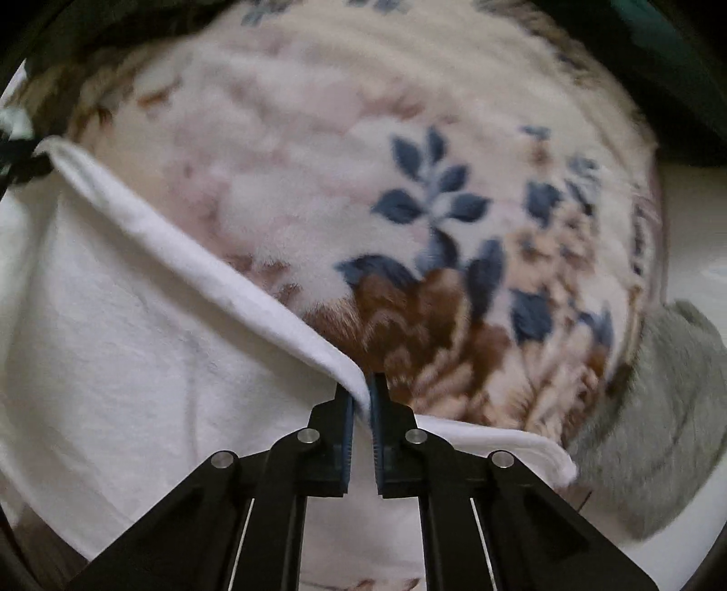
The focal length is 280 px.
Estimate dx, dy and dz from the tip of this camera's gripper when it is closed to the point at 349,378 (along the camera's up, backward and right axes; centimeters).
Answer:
(1.2, 3.7, -0.5)

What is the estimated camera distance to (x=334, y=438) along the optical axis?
2.78 inches

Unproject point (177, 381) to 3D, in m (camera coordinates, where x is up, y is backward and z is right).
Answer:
(-0.030, -0.091, -0.074)

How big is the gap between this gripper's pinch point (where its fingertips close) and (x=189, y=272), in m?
0.09

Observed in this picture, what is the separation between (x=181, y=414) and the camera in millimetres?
92

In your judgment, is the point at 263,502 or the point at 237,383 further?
the point at 237,383

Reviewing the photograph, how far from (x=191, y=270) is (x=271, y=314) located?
0.105ft

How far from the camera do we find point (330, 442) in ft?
0.23

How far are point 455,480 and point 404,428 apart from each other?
25 millimetres

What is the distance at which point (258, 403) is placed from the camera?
3.78 inches

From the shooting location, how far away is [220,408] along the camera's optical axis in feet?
0.31

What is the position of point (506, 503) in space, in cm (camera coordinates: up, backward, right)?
(-4.6, -4.7, 3.4)

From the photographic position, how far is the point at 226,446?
0.304ft

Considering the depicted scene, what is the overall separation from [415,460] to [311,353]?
0.05 m

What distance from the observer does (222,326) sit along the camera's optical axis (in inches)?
3.61

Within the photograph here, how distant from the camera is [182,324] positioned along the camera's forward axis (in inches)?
3.50

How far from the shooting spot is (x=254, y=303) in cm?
8.6

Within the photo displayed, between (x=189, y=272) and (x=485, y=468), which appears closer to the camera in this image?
(x=485, y=468)

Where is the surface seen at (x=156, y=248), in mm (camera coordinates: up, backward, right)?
(21, -78, -73)

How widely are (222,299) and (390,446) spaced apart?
6.8 cm

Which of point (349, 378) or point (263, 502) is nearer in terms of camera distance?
point (263, 502)

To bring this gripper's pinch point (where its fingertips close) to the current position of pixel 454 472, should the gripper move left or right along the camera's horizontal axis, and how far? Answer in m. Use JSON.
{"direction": "right", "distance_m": 0.020}

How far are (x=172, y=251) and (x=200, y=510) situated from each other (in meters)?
0.08
